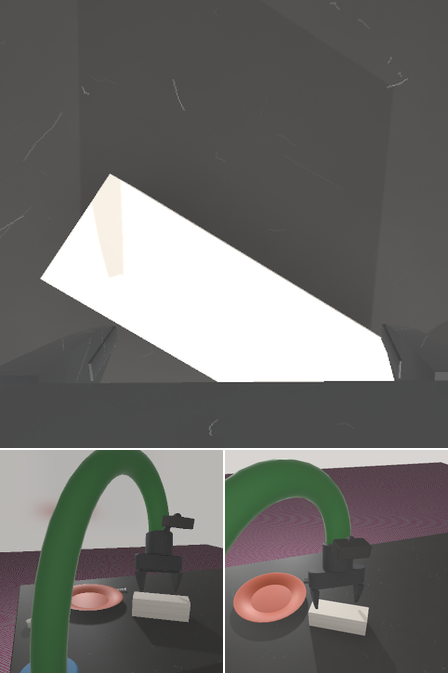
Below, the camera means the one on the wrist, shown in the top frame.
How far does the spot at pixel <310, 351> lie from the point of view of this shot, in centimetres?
approximately 17.2 centimetres
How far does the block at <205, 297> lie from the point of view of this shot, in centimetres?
approximately 17.3 centimetres
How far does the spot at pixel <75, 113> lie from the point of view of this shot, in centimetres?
approximately 22.3 centimetres
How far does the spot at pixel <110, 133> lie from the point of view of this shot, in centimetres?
approximately 22.3 centimetres
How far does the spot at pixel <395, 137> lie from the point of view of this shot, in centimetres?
approximately 22.3 centimetres
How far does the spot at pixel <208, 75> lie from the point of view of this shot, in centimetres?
approximately 22.4 centimetres
